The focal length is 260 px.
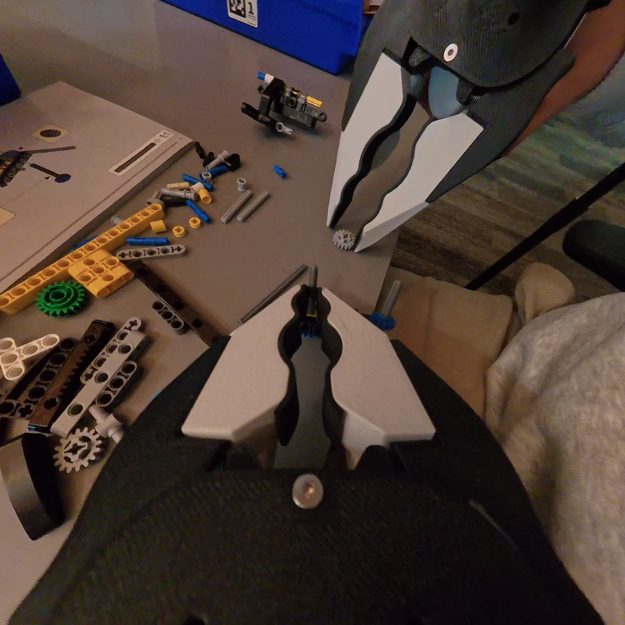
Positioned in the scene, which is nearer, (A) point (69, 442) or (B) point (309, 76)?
(A) point (69, 442)

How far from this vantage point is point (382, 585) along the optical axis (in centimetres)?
4.0

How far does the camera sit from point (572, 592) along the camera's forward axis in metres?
0.042

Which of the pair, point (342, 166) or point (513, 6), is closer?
point (513, 6)

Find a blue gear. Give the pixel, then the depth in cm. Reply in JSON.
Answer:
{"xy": [383, 319], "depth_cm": 14.1}

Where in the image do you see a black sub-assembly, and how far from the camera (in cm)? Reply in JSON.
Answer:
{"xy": [284, 104], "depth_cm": 25.6}

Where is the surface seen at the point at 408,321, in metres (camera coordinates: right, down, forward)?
(0.079, 0.007, 0.216)

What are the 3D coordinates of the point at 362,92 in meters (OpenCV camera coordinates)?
(0.028, -0.126, 0.150)

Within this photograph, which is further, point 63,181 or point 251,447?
point 63,181

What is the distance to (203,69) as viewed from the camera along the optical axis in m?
0.288

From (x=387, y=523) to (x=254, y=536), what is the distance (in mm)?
23

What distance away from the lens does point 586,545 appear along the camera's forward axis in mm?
98

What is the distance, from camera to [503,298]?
272mm

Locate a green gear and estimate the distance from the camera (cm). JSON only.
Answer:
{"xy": [61, 297], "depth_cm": 14.5}

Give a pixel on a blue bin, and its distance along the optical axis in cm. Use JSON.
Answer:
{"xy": [297, 30], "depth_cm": 31.7}

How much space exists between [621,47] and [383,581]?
9.01 inches

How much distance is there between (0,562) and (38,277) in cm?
12.7

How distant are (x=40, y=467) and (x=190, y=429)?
0.328ft

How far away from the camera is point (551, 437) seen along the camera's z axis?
0.421 ft

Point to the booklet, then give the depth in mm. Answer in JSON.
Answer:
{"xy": [67, 169], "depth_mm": 186}

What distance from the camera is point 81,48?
262 millimetres

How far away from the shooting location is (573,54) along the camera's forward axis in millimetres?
104

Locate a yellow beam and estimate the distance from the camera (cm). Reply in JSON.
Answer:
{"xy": [84, 253], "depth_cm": 15.6}
